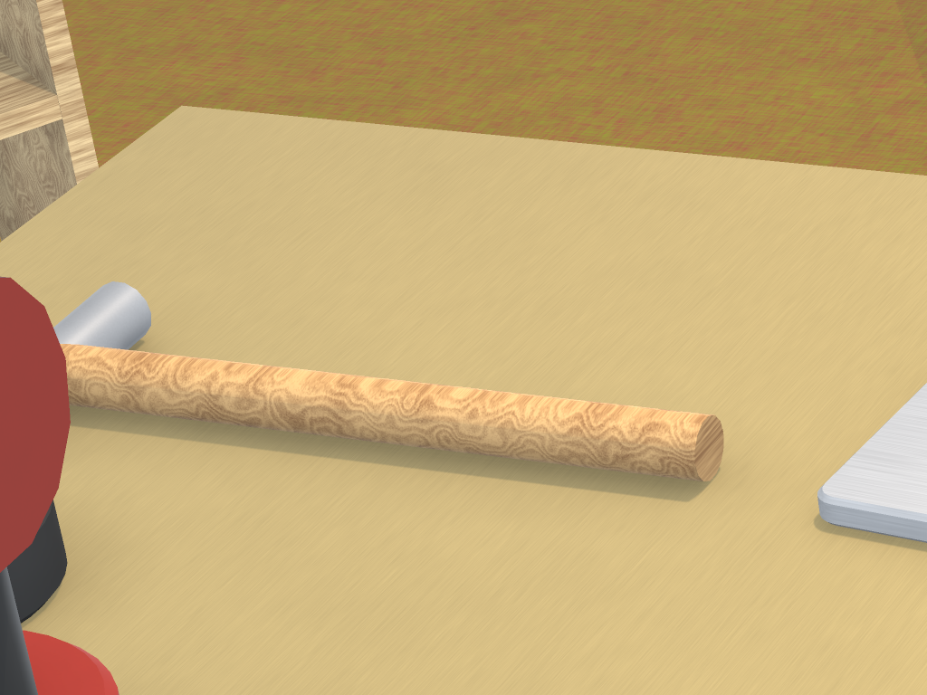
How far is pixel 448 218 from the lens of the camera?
1638 mm

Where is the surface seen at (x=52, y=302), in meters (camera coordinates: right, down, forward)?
(-0.177, -0.019, 1.624)

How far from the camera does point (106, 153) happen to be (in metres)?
3.831

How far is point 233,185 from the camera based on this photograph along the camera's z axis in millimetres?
1705

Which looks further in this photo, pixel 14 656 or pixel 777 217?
pixel 777 217

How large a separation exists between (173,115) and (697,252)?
328mm

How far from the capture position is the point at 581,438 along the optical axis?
140.4cm

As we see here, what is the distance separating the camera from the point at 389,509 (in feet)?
4.649

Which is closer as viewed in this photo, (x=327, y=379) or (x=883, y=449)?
(x=883, y=449)

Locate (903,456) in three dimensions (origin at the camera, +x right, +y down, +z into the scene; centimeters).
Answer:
(15.9, 3.9, 136.7)

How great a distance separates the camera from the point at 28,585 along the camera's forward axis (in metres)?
1.377

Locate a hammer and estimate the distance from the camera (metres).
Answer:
(370, 403), 1.448 metres

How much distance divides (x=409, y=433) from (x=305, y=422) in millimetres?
47

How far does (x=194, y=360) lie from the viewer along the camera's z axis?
1496 mm

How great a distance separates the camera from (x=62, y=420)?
1223 millimetres

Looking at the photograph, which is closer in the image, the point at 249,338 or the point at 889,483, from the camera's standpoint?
the point at 889,483

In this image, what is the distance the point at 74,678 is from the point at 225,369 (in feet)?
0.780

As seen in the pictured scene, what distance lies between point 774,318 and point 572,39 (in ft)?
7.941
